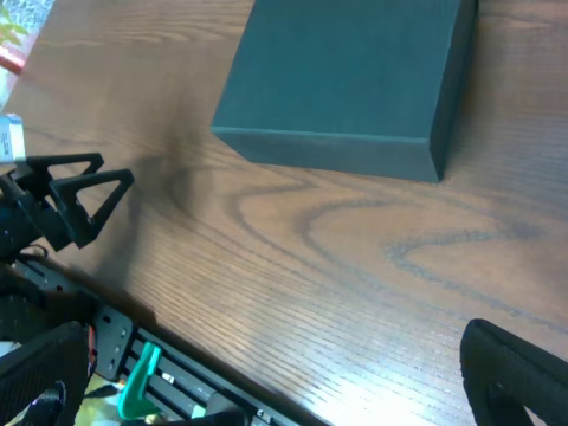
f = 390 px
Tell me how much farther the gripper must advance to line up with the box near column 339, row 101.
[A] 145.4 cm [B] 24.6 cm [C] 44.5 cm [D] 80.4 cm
B

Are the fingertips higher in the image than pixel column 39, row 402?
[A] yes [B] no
A

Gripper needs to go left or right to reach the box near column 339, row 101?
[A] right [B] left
A

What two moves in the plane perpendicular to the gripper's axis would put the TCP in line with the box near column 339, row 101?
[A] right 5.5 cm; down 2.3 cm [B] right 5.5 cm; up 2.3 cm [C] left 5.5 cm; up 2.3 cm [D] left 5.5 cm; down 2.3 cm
B

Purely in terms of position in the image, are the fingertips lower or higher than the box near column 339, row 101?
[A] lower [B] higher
A

